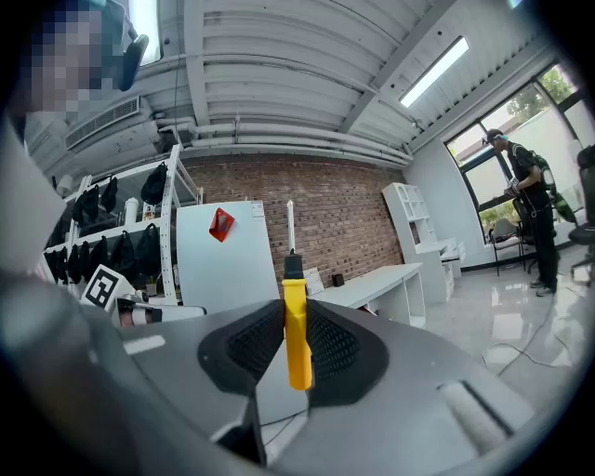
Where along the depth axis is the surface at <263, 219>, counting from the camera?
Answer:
Estimated at 0.83 meters.
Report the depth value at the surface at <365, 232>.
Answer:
Around 1.87 meters.
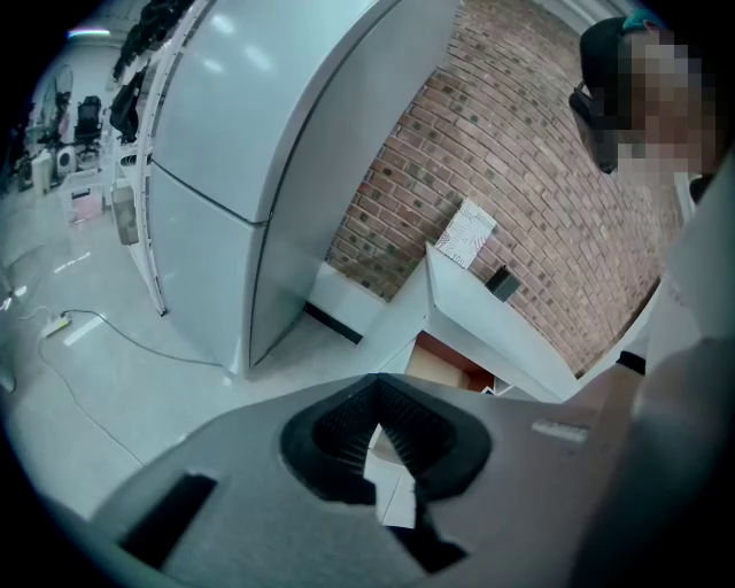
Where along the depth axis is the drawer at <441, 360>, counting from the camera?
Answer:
Estimated at 0.48 meters.
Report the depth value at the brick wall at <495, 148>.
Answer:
Around 0.52 meters.
